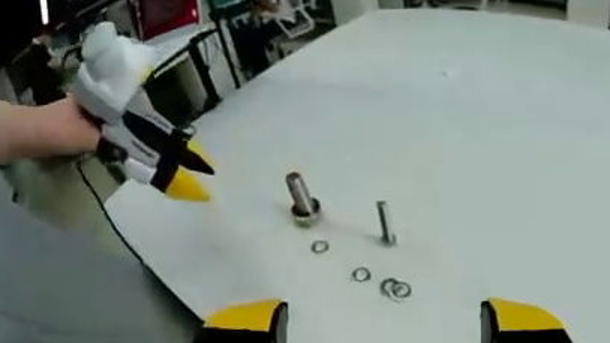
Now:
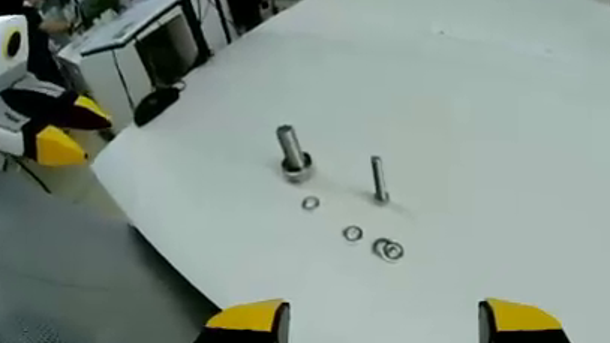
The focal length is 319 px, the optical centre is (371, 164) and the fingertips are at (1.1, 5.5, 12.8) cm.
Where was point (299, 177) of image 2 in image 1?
[308, 222]
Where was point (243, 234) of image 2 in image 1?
[255, 277]
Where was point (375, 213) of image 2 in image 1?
[383, 254]
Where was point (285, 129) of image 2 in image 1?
[294, 176]
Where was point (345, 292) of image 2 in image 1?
[354, 331]
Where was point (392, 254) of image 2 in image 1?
[399, 293]
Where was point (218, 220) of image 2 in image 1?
[229, 264]
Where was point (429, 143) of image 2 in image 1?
[433, 183]
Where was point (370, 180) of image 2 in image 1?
[377, 224]
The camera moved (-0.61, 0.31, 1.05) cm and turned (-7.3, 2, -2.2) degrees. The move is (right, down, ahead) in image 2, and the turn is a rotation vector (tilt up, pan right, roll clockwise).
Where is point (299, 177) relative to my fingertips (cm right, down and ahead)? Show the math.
Match in image 1: (308, 222)
Lens distortion: small
Corrected for the turn = (308, 222) rotated by (7.3, -2, 2.2) degrees = (296, 178)
Disparity in x = 296 − 299 = -3 px, too small to triangulate
Estimated depth ≈ 34.8 cm
Right of the camera = (x − centre x) × depth ÷ focal length = (299 − 371) × 34.8 ÷ 319 = -7.9 cm
Down from the camera = (y − centre y) × depth ÷ focal length = (177 − 164) × 34.8 ÷ 319 = 1.4 cm
From the fingertips = (right, down, depth) − fingertips = (-7.9, 1.4, 34.8) − (1.1, 5.5, 12.8) = (-9.0, -4.1, 22.0) cm
Is that point where the fingertips would close? no
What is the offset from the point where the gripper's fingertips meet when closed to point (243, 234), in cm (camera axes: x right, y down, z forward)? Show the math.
Match in image 1: (255, 277)
Lens distortion: too large to triangulate
Estimated depth ≈ 30.8 cm
Right of the camera ≈ -13.3 cm
Down from the camera ≈ 7.3 cm
From the fingertips = (right, down, depth) − fingertips = (-13.3, 7.3, 30.8) − (1.1, 5.5, 12.8) = (-14.4, 1.8, 18.0) cm
Is that point where the fingertips would close? no
